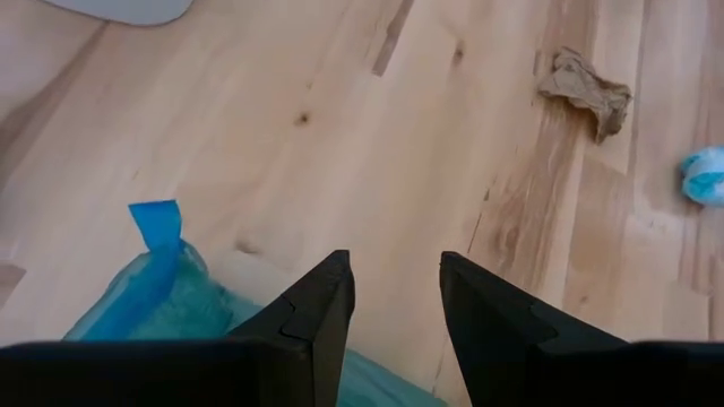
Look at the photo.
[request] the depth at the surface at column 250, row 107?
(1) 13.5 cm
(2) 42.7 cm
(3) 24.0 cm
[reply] (3) 24.0 cm
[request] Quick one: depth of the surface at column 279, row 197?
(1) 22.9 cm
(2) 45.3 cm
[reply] (1) 22.9 cm
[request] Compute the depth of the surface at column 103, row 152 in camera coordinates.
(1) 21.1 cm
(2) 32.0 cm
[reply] (1) 21.1 cm
